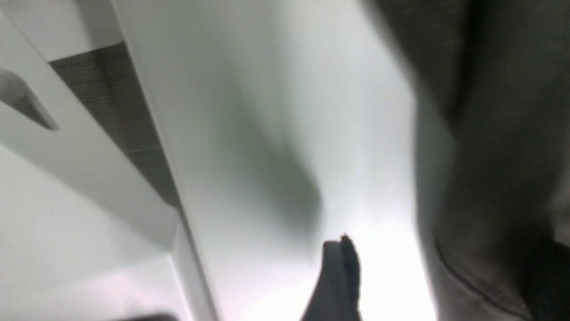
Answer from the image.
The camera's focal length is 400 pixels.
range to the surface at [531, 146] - 0.109 metres
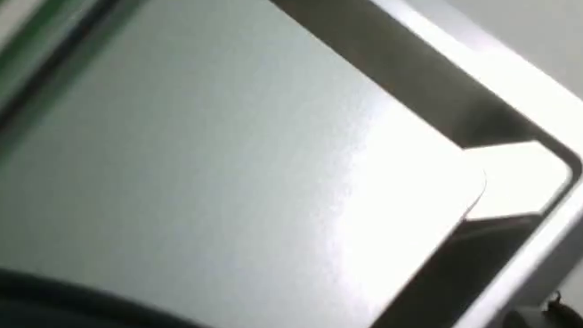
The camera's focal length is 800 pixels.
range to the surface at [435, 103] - 0.156 metres
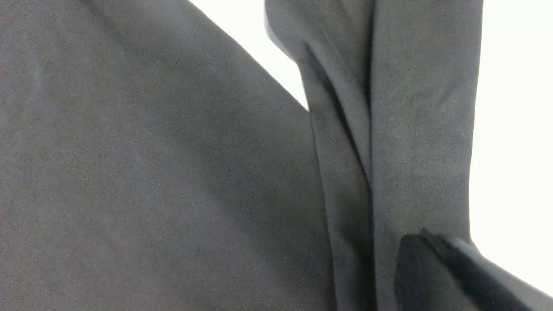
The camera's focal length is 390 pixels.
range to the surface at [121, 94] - 0.228 metres
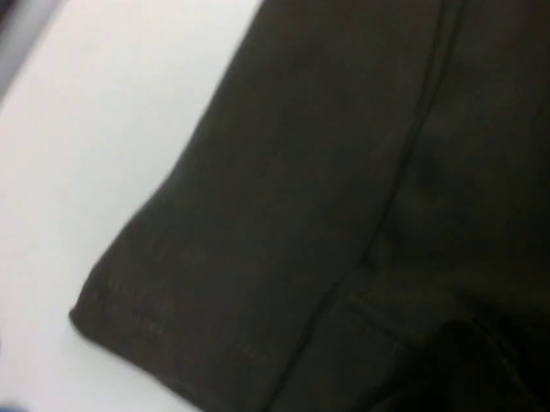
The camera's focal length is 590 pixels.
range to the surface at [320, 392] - 0.175 metres
